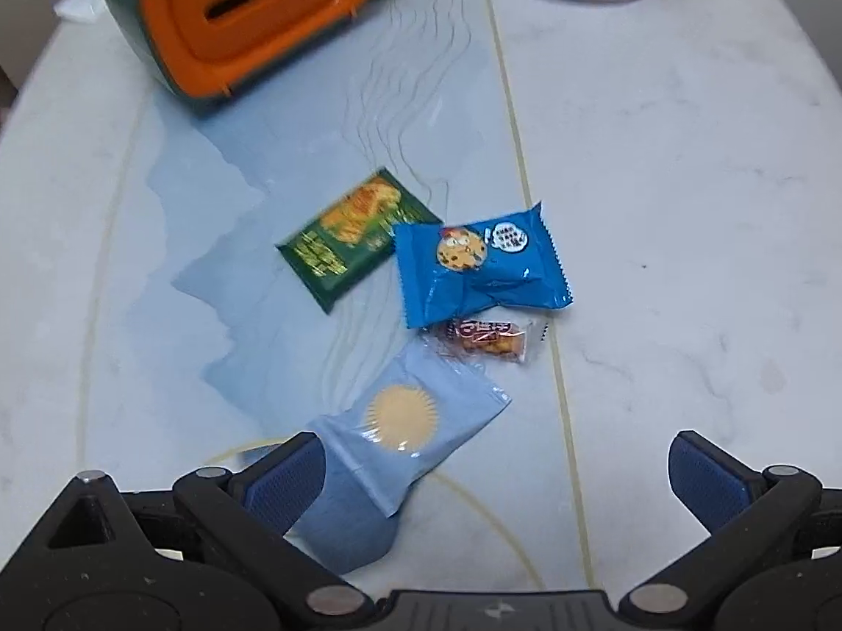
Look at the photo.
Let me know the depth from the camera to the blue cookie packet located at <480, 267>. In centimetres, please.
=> Somewhere near 28.0 centimetres.
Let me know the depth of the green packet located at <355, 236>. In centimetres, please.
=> Somewhere near 30.7 centimetres.
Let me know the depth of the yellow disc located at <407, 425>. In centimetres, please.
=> Somewhere near 26.6 centimetres.
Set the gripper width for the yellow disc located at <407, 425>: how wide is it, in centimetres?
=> Maybe 3.5 centimetres.
